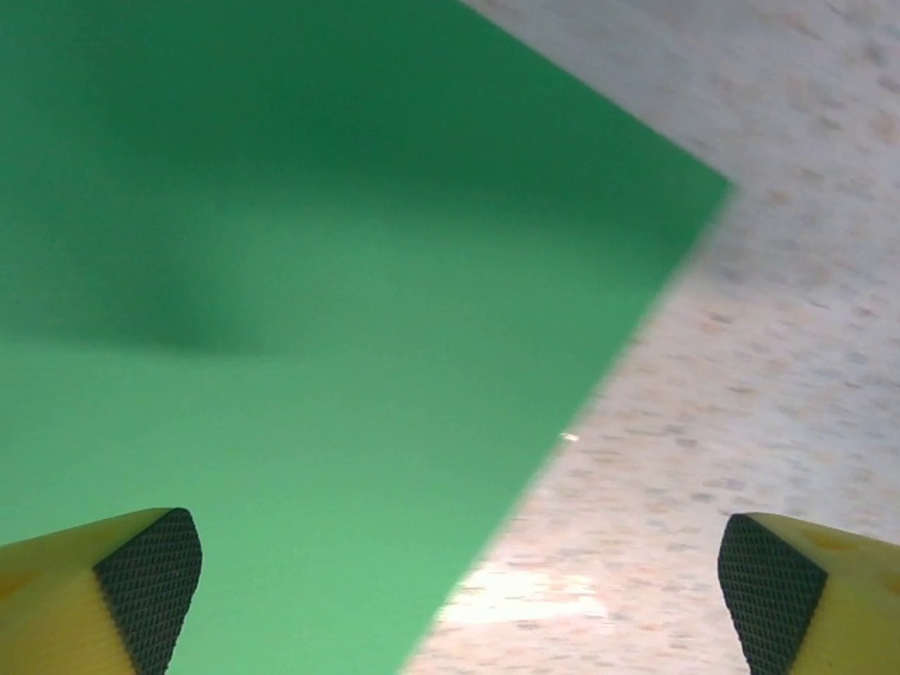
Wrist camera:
the green sheet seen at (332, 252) L/R of the fingertips = Left.
up/down move to align with the green sheet (tool frame) = 0.036 m up.
the green sheet approach depth from the gripper tips = 0.043 m.
